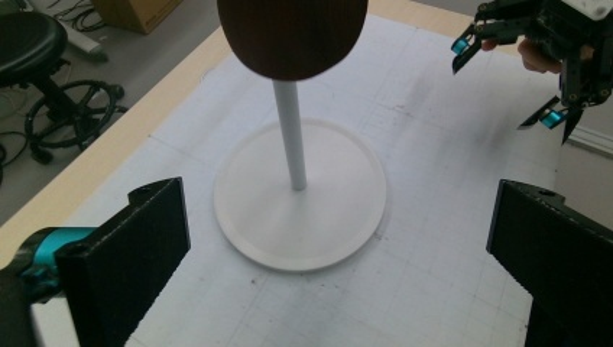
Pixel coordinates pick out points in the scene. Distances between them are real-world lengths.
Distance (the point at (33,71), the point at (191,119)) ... 78.1 centimeters
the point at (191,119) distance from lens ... 45.6 centimeters
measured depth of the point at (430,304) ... 31.0 centimeters
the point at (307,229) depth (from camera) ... 34.5 centimeters
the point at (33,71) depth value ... 89.1 centimeters
